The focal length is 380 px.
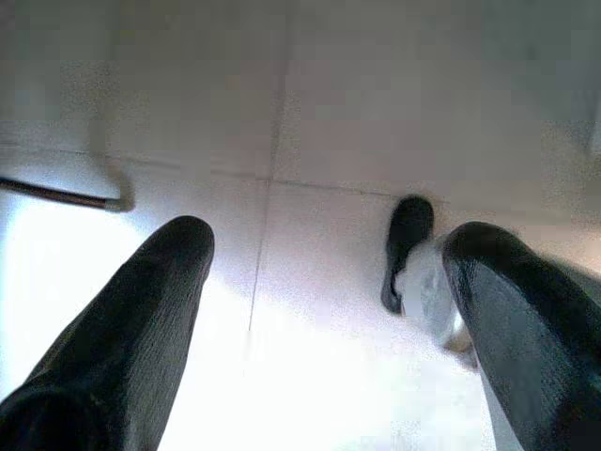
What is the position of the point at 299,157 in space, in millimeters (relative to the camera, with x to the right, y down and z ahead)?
(-6, -108, 617)

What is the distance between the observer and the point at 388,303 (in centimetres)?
62.4

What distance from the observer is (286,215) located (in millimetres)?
632

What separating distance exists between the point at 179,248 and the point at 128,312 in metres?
0.03

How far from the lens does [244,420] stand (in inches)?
26.57

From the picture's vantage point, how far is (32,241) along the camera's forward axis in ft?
2.23

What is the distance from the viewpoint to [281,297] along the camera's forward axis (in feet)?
2.14

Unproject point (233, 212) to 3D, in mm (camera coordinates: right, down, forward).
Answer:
(-114, -19, 631)

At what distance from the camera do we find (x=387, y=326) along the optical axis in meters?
0.64

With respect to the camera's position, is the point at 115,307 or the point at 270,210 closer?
the point at 115,307

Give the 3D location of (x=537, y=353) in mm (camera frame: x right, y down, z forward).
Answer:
(41, 23, 67)

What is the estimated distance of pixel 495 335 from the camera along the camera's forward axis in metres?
0.08

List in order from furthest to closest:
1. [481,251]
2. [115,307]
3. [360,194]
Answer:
[360,194]
[481,251]
[115,307]

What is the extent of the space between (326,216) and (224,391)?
0.36 metres

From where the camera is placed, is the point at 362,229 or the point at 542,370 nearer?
the point at 542,370

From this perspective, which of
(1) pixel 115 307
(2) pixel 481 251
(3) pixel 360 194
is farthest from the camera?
(3) pixel 360 194

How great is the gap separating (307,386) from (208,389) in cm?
17.7

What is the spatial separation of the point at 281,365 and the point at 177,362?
62.5 centimetres

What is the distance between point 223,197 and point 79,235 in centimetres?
26.6

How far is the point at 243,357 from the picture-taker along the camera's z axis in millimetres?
666

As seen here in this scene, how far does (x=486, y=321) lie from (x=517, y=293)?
0.02 metres

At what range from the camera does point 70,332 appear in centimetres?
5.9

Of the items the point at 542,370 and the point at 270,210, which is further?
the point at 270,210
